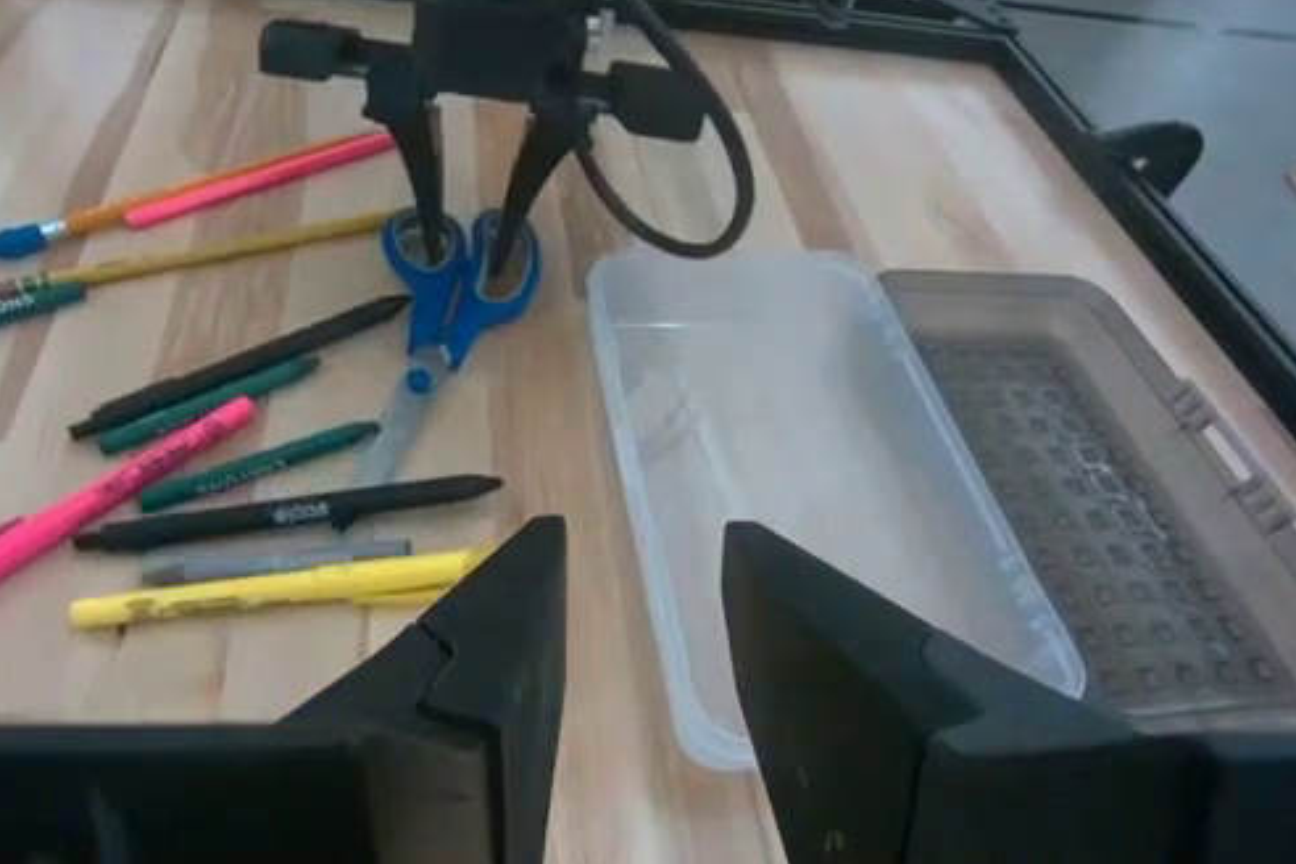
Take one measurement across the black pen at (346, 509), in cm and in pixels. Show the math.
True size ~ 14.2 cm
Edge pixels: (75, 546), (495, 489)
Apparent size = sqrt((495 - 75)**2 + (546 - 489)**2) = 424 px
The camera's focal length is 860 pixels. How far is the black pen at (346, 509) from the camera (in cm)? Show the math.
Depth = focal length * true size / apparent size = 860 * 14.2 / 424 = 28.8 cm
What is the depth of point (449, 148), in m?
0.468
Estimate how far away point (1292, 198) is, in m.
2.464
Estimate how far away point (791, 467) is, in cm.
35.1
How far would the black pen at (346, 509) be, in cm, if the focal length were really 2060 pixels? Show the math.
Depth = focal length * true size / apparent size = 2060 * 14.2 / 424 = 69.0 cm
